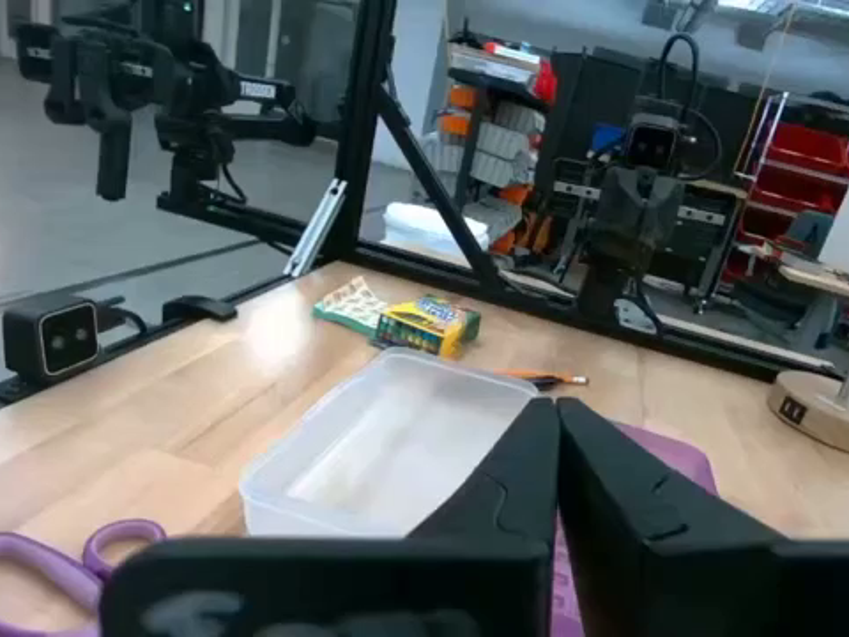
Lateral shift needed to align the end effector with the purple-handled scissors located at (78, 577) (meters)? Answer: 0.197 m left.
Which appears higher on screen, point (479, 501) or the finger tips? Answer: The finger tips.
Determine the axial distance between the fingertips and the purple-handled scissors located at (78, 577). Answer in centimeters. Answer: 10.1 cm.
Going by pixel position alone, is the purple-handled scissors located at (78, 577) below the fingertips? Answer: Yes.
